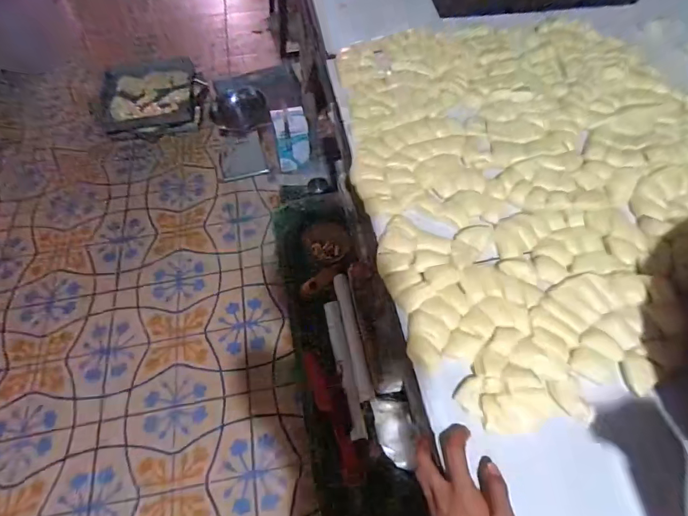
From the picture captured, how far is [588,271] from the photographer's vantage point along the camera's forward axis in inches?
21.37

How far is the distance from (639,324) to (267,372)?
1.175m

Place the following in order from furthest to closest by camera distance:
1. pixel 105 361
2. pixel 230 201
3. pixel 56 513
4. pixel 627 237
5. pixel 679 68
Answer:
pixel 230 201
pixel 105 361
pixel 56 513
pixel 679 68
pixel 627 237

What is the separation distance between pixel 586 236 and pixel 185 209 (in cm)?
155.2

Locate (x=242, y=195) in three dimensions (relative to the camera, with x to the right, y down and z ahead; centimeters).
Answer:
(-45.6, -28.1, 181.1)

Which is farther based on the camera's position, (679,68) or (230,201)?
(230,201)

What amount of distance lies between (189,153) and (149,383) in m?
1.037

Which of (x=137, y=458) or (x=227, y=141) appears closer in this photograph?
(x=137, y=458)

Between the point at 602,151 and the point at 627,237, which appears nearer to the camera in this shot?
the point at 627,237

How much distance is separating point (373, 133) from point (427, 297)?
0.307 meters

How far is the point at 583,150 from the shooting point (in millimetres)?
682

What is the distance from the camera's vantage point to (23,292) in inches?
61.29

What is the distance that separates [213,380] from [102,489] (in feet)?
1.470

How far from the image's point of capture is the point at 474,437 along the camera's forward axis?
0.461 metres

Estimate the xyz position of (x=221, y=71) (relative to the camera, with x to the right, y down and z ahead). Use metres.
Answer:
(-0.705, -1.079, 2.336)

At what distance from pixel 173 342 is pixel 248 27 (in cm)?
201.5

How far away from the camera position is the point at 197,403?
1.392 m

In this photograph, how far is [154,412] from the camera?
4.529 feet

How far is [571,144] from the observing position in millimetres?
666

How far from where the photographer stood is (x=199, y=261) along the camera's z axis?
1658 millimetres

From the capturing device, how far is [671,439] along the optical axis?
45.8cm

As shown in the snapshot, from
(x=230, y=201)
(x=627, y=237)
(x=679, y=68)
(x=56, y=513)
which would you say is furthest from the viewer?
(x=230, y=201)

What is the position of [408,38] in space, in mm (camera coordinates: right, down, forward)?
(132, -450, 827)
